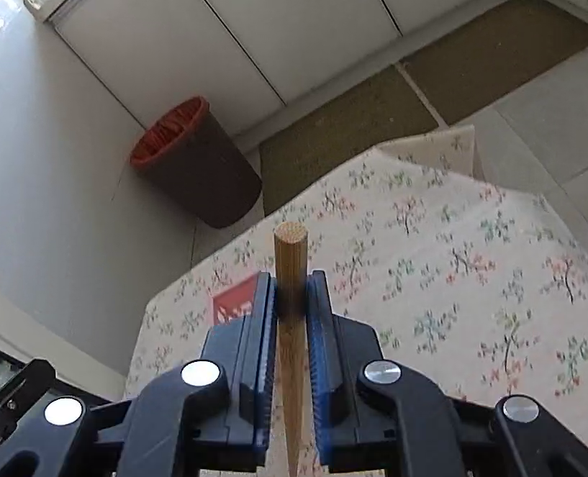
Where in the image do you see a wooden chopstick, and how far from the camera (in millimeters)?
(291, 273), 122 millimeters

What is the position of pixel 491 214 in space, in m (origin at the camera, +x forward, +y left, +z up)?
(0.454, -0.216, 0.021)

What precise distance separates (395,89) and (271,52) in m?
0.363

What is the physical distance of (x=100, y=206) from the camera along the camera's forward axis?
0.975m

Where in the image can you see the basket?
(232, 305)

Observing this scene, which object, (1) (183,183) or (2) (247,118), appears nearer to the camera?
(1) (183,183)

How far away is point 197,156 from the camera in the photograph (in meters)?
1.066

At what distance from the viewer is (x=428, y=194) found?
52.7 cm

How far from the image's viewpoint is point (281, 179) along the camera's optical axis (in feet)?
3.975

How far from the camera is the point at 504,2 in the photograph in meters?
1.095

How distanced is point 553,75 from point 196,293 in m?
0.888

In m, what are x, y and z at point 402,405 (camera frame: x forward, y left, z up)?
(0.071, -0.018, -0.029)

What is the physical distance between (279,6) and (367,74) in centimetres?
34.1

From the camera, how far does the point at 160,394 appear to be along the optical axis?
0.243 ft

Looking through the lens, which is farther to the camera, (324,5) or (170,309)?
(324,5)

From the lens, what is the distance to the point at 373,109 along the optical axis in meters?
1.159

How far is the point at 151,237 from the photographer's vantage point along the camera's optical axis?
110.7cm
